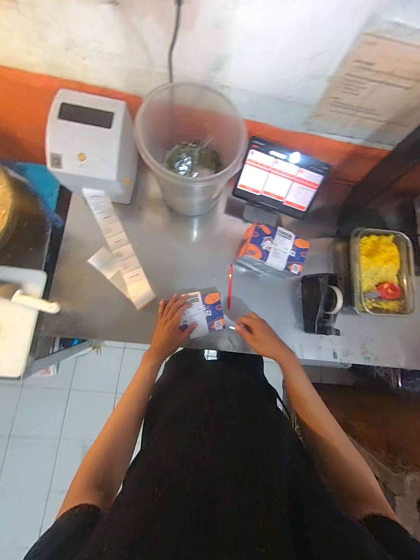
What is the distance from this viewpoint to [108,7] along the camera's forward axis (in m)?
0.366

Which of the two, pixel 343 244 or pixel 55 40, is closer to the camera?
pixel 55 40

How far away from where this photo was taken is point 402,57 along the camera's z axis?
0.364 meters

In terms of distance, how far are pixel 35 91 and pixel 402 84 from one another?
0.950m

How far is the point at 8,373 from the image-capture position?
1.678ft

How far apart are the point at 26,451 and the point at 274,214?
74.97 inches

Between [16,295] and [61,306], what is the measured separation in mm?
110

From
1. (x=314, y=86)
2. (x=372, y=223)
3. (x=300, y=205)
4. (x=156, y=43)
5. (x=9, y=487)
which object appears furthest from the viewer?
(x=9, y=487)

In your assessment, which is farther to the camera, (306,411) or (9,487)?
(9,487)

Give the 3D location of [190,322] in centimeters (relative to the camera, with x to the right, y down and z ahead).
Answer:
(-5.8, 12.2, 55.7)

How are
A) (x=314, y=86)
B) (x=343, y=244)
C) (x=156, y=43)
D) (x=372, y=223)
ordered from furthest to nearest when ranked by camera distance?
(x=372, y=223), (x=343, y=244), (x=314, y=86), (x=156, y=43)

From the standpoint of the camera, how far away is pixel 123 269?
59.8cm

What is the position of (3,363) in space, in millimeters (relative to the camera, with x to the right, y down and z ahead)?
(-557, 225, 516)

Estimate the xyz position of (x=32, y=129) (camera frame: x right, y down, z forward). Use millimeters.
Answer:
(-586, -499, 633)

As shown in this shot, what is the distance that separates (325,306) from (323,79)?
0.555 m

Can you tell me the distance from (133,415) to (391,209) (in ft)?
3.434

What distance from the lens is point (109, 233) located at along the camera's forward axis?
1.989 ft

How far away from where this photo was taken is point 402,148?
655 mm

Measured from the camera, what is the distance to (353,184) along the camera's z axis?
25.52 inches

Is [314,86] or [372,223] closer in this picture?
[314,86]

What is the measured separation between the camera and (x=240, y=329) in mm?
497

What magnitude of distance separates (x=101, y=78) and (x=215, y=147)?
0.326 meters

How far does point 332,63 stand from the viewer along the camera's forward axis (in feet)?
1.296
